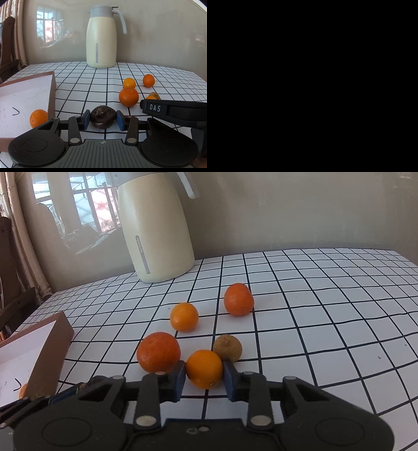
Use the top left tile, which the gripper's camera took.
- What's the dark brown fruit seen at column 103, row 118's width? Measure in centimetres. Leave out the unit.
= 3.6
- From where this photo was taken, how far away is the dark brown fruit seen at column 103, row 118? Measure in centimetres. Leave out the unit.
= 12.7
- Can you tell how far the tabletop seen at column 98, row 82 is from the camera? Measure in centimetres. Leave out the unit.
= 28.4
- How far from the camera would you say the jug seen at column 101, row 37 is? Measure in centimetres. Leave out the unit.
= 32.3
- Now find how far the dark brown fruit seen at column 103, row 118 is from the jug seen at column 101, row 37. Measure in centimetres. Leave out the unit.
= 30.3
